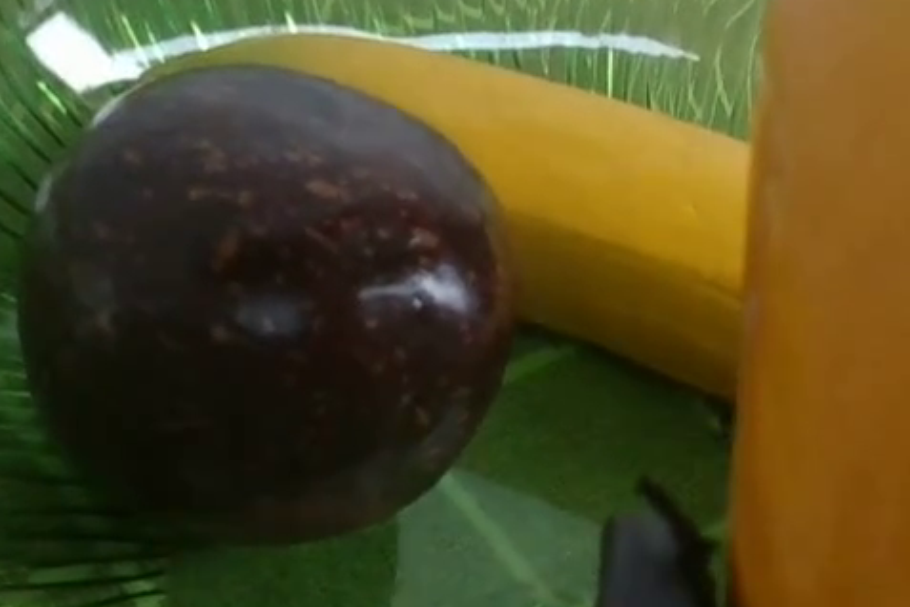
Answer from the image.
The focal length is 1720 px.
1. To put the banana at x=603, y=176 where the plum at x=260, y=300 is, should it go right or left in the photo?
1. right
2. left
2
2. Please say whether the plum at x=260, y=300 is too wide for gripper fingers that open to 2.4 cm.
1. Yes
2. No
1
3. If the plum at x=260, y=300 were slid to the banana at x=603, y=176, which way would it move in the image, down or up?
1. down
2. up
2
